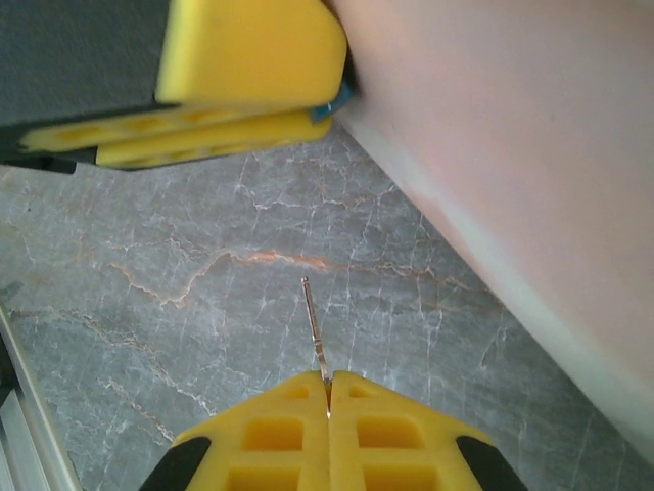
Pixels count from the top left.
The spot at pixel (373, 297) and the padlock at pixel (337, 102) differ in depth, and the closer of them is the padlock at pixel (337, 102).
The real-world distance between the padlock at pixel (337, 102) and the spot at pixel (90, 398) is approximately 26.7 centimeters.
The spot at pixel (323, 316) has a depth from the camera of 18.6 centimeters.
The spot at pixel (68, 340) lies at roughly 29.2 centimeters from the camera.
